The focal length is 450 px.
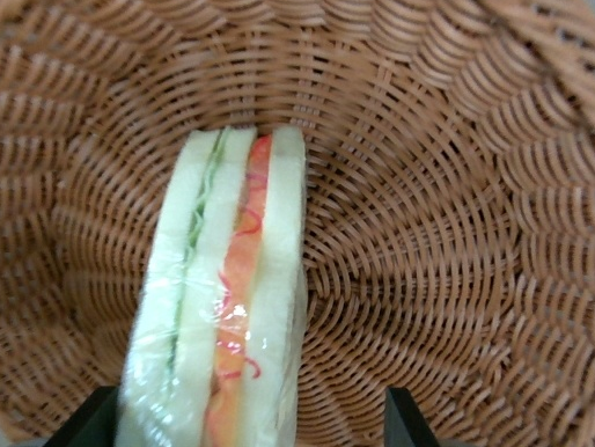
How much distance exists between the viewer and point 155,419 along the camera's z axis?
5.10 inches

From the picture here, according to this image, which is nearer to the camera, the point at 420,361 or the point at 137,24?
the point at 137,24

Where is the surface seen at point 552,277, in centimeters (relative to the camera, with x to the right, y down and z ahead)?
(10.5, 2.2, 18.4)

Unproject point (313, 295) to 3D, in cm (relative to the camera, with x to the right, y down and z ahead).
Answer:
(0.8, 3.6, 21.8)

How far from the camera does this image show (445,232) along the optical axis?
0.648 feet

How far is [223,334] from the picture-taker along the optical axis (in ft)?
0.450

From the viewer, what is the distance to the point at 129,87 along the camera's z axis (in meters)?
0.194

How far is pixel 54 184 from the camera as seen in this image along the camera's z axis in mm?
213

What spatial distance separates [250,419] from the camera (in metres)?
0.131

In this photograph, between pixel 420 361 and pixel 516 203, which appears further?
pixel 420 361

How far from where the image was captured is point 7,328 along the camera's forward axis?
0.212 metres

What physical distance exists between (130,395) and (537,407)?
0.167 metres

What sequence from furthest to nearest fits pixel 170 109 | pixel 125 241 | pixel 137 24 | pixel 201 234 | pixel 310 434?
pixel 310 434 > pixel 125 241 > pixel 170 109 > pixel 137 24 > pixel 201 234

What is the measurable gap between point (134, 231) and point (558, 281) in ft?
0.615

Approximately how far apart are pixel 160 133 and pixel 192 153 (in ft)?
0.120

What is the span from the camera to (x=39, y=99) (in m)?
0.181

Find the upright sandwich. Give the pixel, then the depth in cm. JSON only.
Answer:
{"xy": [223, 349], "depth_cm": 13.6}

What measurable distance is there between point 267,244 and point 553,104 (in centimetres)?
10.1
